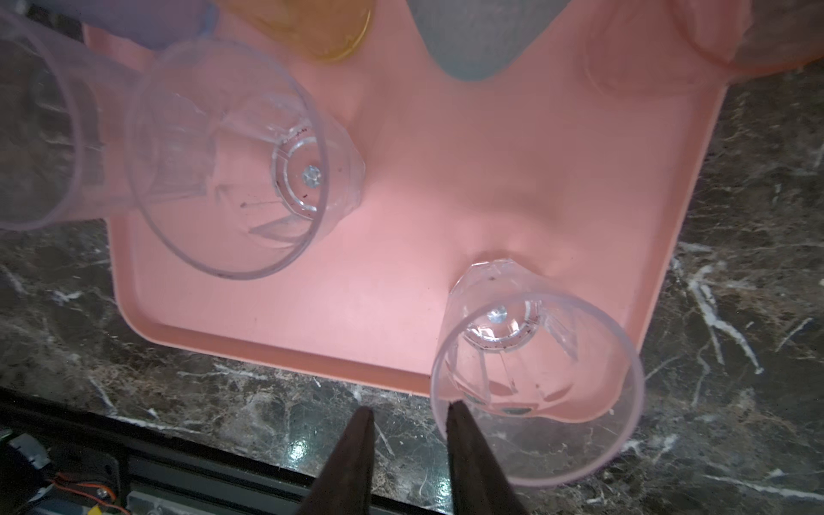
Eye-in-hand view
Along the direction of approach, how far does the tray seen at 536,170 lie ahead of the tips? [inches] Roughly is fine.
That'd be 5 in.
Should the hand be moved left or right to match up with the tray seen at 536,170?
Right, I think.
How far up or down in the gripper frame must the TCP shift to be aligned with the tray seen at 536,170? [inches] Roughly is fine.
You'd move 2 in up.
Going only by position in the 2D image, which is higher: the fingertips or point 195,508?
The fingertips are higher in the 2D image.
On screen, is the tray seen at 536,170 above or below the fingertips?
In the photo, the tray seen at 536,170 is above the fingertips.
